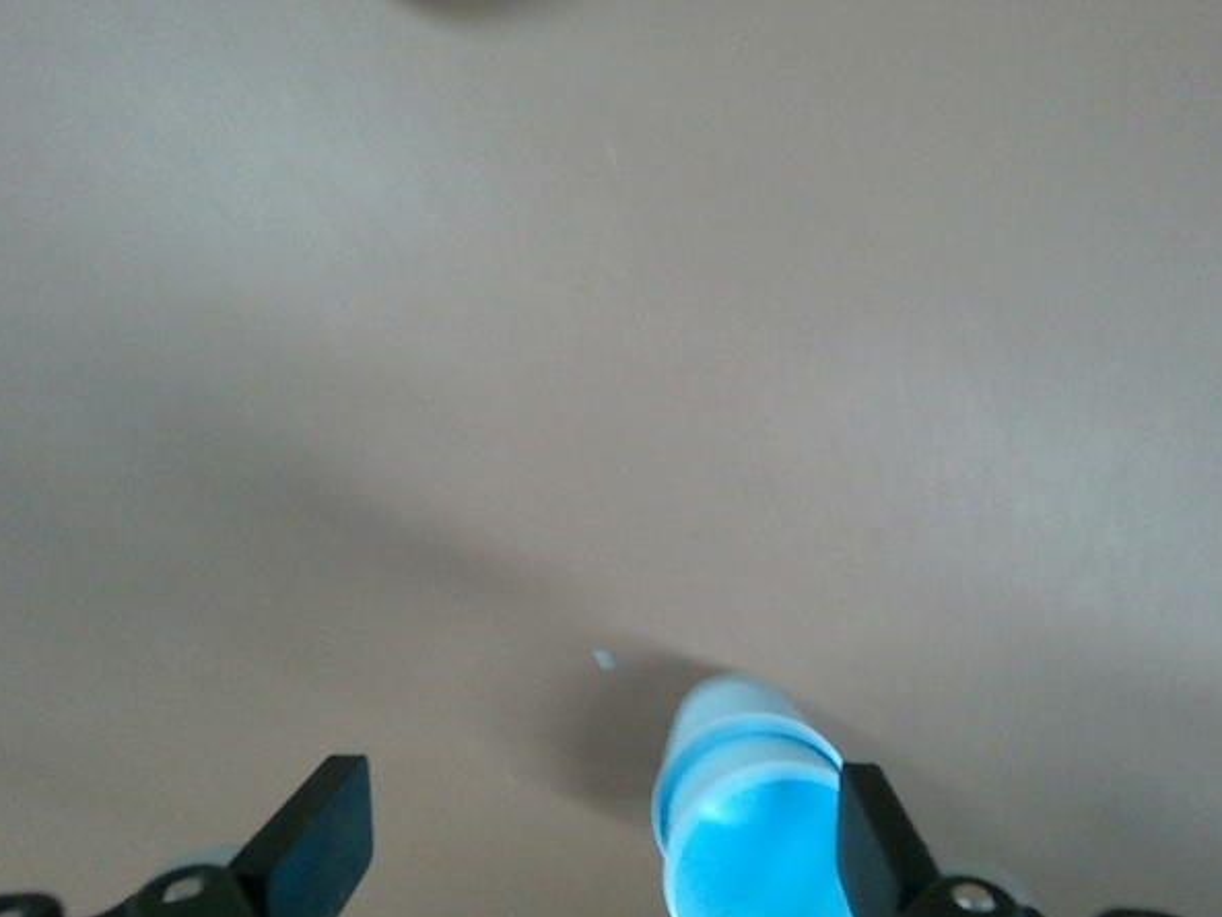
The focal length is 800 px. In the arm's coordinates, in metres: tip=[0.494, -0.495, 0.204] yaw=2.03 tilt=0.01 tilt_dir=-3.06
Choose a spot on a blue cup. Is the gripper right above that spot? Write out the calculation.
Blue cup: pixel (747, 782)
Going straight down, the gripper lands at: (632, 604)
Error right in the picture ≈ 0.039 m
Error up in the picture ≈ -0.032 m
Picture right, in the arm's axes = (cos(yaw), sin(yaw)) = (cos(2.03), sin(2.03)) = (-0.443, 0.896)
Picture up, in the arm's axes = (-sin(yaw), cos(yaw)) = (-0.896, -0.443)
Move = error right × picture right + error up × picture up = 0.039 × (-0.443, 0.896) + (-0.032) × (-0.896, -0.443) = (0.011, 0.049) m
Target = tip + move = (0.494, -0.495) + (0.011, 0.049) = (0.505, -0.446) m
Length of the move = √(0.011² + 0.049²) = 0.050 m
Lined up (within 0.02 m)? 0.050 ≥ 0.02, so no
